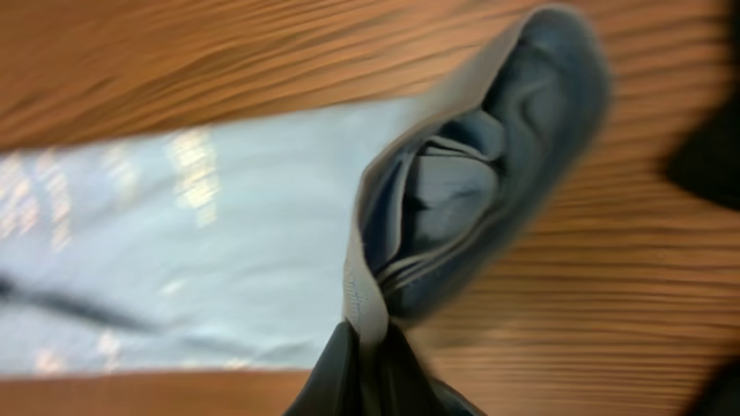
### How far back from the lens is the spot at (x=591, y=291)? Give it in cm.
about 20.4 centimetres

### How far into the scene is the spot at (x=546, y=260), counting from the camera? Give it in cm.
about 20.6 centimetres

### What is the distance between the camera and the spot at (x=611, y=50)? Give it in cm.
about 17.7 centimetres

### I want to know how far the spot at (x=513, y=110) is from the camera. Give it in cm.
about 19.4 centimetres

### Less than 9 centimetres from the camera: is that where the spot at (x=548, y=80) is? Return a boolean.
false

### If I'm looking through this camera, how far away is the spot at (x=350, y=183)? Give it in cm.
about 22.5 centimetres

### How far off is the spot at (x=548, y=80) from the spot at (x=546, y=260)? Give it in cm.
about 9.6 centimetres

